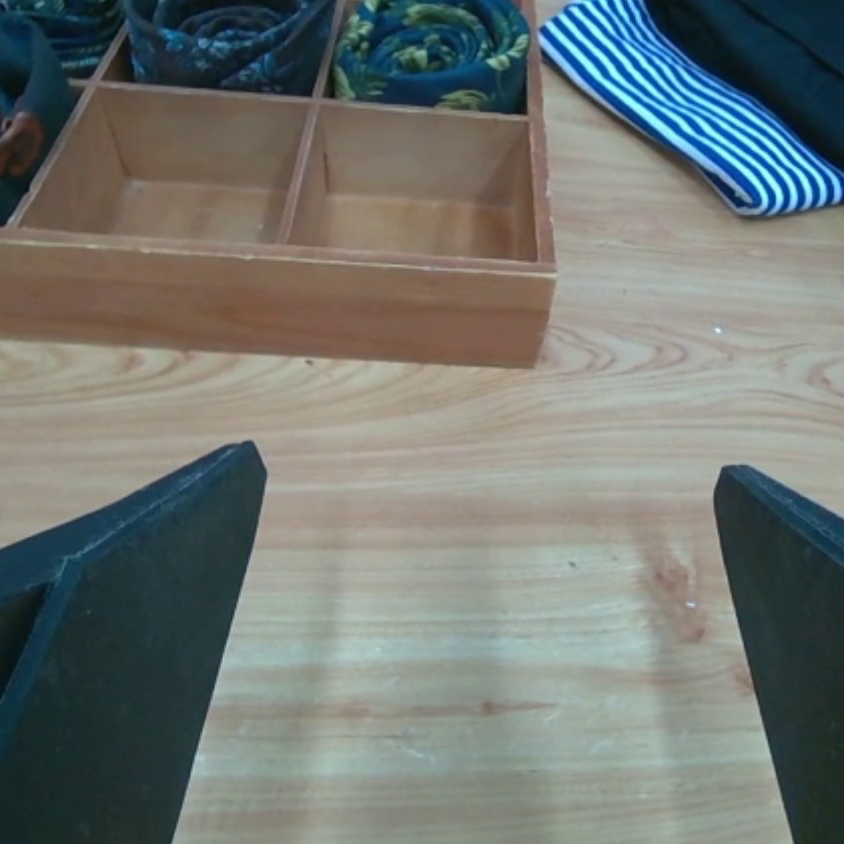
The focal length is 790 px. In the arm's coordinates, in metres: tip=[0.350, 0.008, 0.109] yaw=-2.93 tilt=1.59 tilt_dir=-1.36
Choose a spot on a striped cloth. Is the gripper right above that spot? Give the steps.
Striped cloth: at (606, 43)
Spot straight below the gripper: (460, 665)
Error right in the image ≈ 0.061 m
Error up in the image ≈ 0.327 m
Image right, in the arm's axes = (cos(yaw), sin(yaw)) = (cos(-2.93), sin(-2.93)) = (-0.978, -0.210)
Image up, in the arm's axes = (-sin(yaw), cos(yaw)) = (0.210, -0.978)
Move = error right * image right + error up * image up = 0.061 * (-0.978, -0.210) + 0.327 * (0.210, -0.978) = (0.009, -0.333) m
New position = tip + move = (0.350, 0.008) + (0.009, -0.333) = (0.359, -0.325) m
Length of the move = sqrt(0.009^2 + (-0.333)^2) = 0.333 m
Lined up (within 0.02 m)? 0.333 >= 0.02, so no
